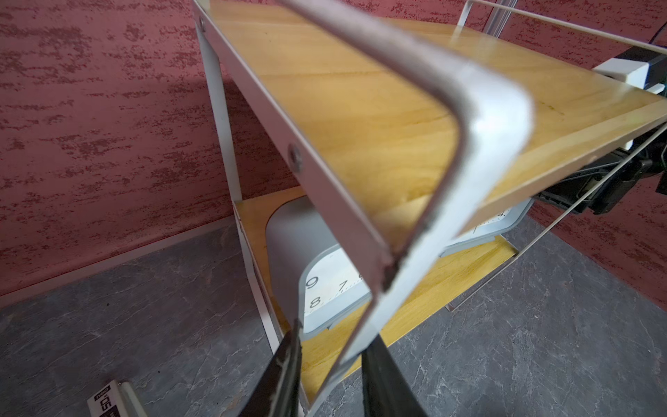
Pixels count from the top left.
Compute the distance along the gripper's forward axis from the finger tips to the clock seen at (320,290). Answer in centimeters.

5.2 cm.

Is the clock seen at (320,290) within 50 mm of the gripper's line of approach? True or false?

True.

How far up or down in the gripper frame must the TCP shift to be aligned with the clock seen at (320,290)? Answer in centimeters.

Down 2.7 cm.

